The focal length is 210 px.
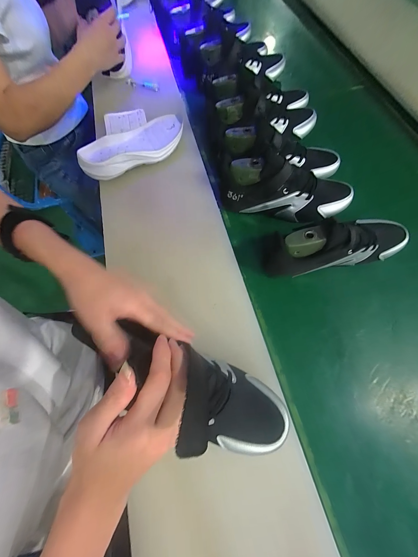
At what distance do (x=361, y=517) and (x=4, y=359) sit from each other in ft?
1.702

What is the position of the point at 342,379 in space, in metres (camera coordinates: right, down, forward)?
(0.221, 0.167, 0.345)

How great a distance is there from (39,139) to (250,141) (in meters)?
0.610

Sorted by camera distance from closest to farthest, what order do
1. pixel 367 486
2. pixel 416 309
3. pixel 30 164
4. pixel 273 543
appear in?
pixel 273 543 < pixel 367 486 < pixel 416 309 < pixel 30 164

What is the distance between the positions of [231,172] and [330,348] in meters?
0.375

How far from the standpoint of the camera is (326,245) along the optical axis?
33.7cm

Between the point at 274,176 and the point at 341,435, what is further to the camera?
the point at 274,176

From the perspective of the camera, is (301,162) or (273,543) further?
(301,162)

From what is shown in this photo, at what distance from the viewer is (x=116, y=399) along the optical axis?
0.160 m

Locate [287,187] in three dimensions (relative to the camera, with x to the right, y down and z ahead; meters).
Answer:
(0.152, -0.177, 0.406)

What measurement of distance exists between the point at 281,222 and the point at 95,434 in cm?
45.9

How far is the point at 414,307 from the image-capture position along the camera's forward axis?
38.8 centimetres

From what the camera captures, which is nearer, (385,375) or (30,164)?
(385,375)

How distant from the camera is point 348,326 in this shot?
373mm

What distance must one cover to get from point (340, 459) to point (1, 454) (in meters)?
0.427

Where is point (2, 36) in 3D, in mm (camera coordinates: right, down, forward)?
(-403, -473, 407)

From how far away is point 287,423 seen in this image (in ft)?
0.827

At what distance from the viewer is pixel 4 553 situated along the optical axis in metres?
0.189

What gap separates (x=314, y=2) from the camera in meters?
0.669

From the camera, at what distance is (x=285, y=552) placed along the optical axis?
0.252 metres

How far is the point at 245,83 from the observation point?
445 mm

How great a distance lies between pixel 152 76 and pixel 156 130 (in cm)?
38.5

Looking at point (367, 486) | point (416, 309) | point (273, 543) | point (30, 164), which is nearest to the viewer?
point (273, 543)
